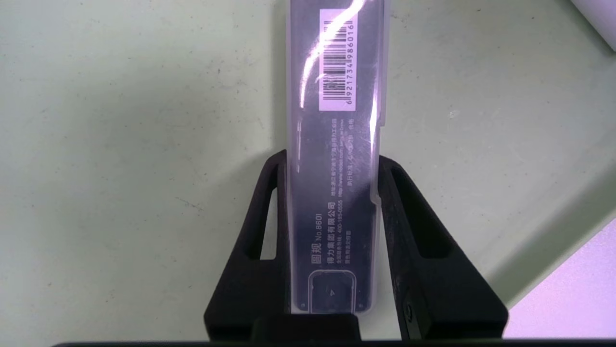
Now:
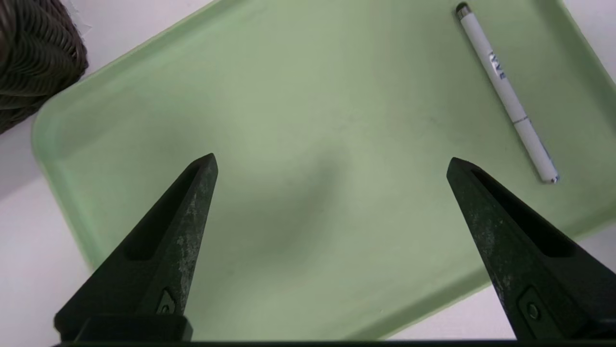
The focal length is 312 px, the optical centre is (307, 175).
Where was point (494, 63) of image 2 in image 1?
out of view
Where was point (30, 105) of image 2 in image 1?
out of view
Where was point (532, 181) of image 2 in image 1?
[596, 58]
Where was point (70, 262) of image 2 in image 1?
out of view
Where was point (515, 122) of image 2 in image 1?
out of view
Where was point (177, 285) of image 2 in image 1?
on the gripper
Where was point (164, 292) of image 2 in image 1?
on the gripper
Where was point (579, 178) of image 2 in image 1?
out of view
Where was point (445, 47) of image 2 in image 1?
out of view
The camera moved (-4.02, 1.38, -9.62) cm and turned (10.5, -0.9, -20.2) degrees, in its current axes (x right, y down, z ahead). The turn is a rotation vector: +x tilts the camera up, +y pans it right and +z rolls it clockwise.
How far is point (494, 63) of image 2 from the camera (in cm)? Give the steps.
In image 1: out of view, so can't triangulate
Estimated depth ~ 21.3 cm
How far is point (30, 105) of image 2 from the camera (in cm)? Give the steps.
In image 1: out of view, so can't triangulate
Estimated depth ~ 23.5 cm
